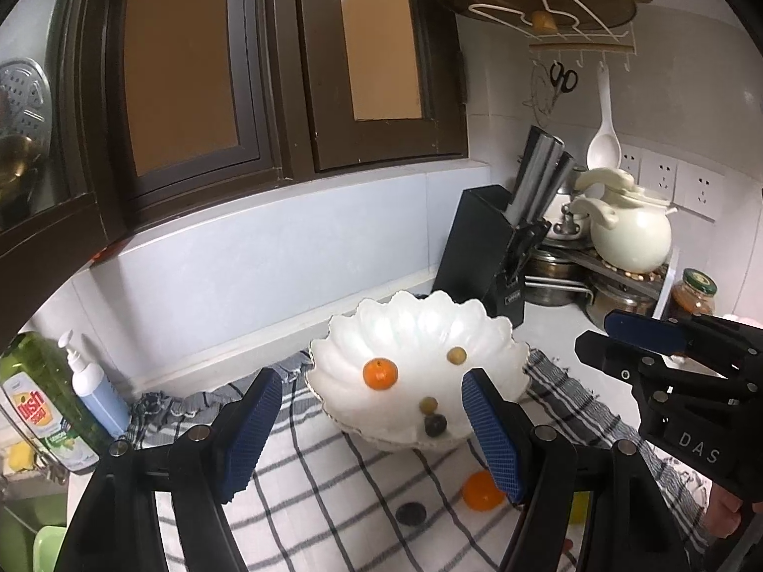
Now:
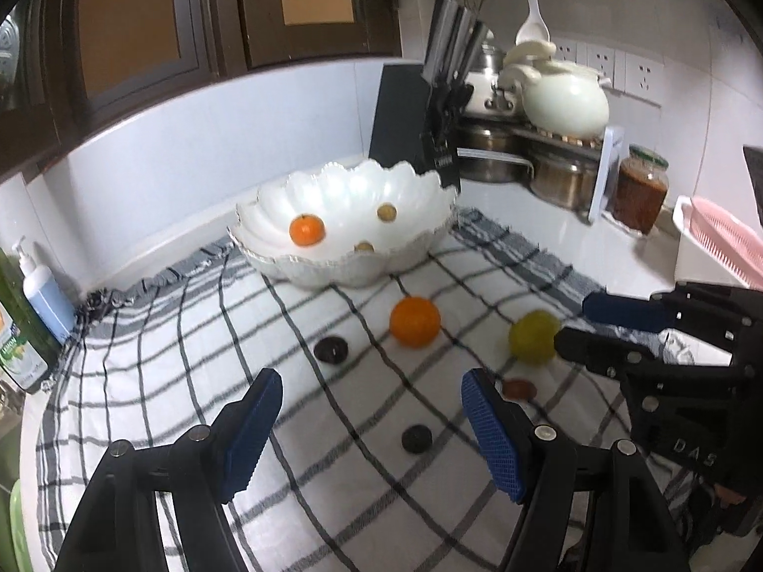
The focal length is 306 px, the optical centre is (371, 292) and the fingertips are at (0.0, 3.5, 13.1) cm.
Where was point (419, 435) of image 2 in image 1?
out of view
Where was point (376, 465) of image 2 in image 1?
out of view
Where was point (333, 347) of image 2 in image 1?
[413, 512]
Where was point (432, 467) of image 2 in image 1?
out of view
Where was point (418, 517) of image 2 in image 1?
out of view
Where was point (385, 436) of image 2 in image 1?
out of view
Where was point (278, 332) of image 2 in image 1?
[357, 486]
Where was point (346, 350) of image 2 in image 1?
[424, 514]
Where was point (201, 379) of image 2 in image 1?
[283, 523]
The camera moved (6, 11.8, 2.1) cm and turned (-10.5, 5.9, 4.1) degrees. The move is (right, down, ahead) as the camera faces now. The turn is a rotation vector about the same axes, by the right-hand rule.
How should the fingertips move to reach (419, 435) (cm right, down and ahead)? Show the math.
Same point in image 1: out of view, so can't triangulate
Depth by eye ≈ 19.2 cm
Right of the camera ≈ 3.3 cm
Down from the camera ≈ 9.8 cm
Offset = (right, down, depth) − fingertips = (3.3, 9.8, 19.2) − (0.0, 3.5, 13.1) = (3.3, 6.3, 6.1) cm
Between the fingers? no
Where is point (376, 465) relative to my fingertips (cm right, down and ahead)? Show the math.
Same point in image 1: out of view, so can't triangulate
Depth by eye ≈ 18.8 cm
Right of the camera ≈ 0.3 cm
Down from the camera ≈ 12.0 cm
Offset = (right, down, depth) − fingertips = (0.3, 12.0, 18.8) − (0.0, 3.5, 13.1) = (0.3, 8.5, 5.7) cm
Between the fingers? no
